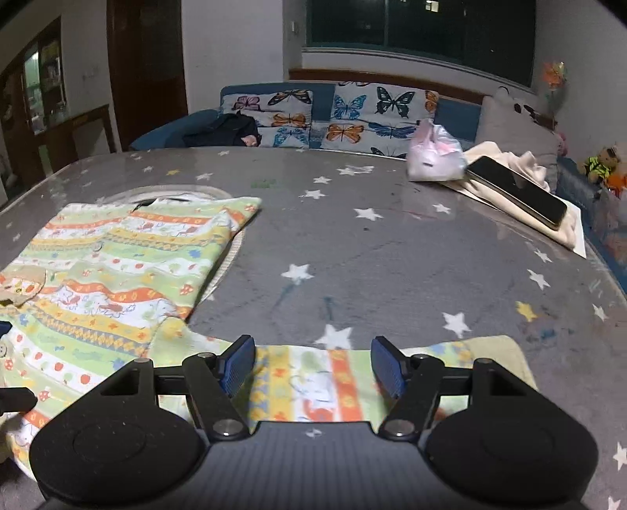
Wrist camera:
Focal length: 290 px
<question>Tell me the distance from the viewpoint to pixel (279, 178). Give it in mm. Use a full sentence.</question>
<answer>Relative to the camera, pixel (279, 178) sits at a depth of 380 mm.</answer>
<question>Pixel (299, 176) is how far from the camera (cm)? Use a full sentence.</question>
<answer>From where the picture was taken, pixel (299, 176) is about 38.3 cm away.</answer>
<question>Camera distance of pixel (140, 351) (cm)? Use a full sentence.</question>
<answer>Pixel (140, 351) sits 15.2 cm from the camera.</answer>
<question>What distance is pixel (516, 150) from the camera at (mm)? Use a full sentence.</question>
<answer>In this image, the depth of pixel (516, 150) is roughly 1292 mm.</answer>
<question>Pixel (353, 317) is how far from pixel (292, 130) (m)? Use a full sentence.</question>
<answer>Pixel (292, 130) and pixel (353, 317) sit about 1.611 m from each other.</answer>
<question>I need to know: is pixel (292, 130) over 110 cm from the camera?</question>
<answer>Yes.</answer>
